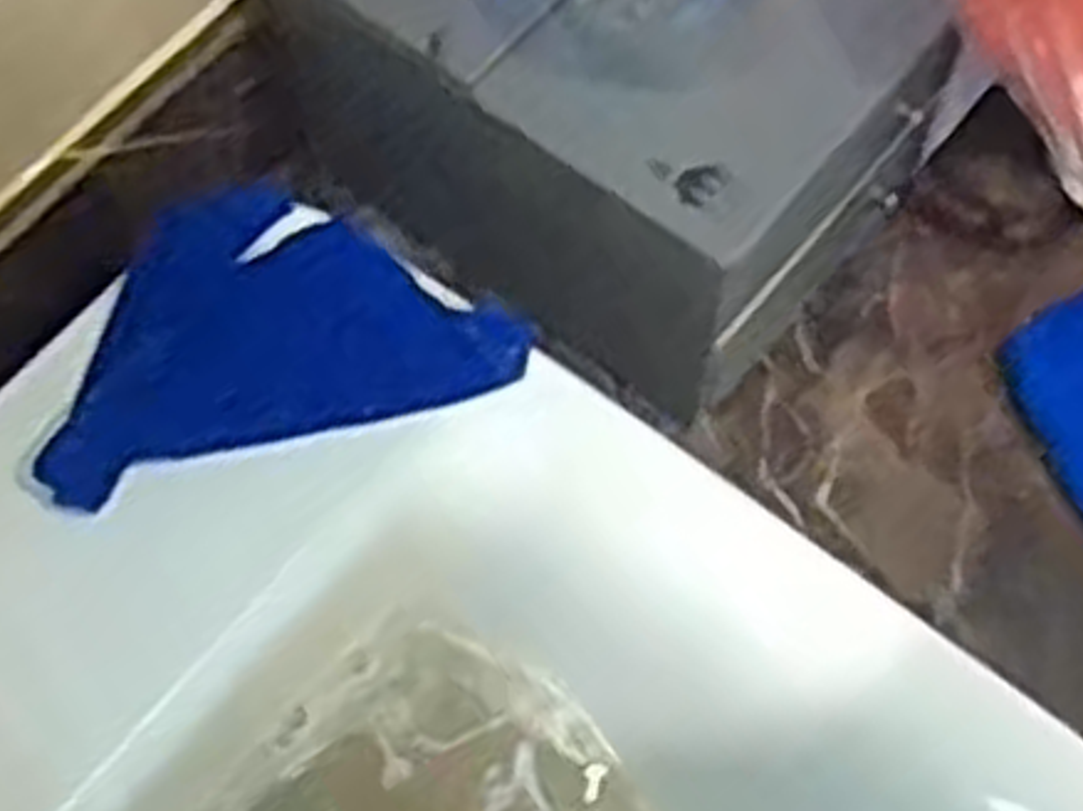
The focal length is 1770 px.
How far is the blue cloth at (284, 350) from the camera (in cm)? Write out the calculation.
Edges: (31, 476), (524, 328)
Physical size ≈ 18.8 cm
Apparent size = sqrt((524 - 31)^2 + (476 - 328)^2) = 515 px
Distance from the camera = focal length * physical size / apparent size = 1770 * 18.8 / 515 = 64.6 cm
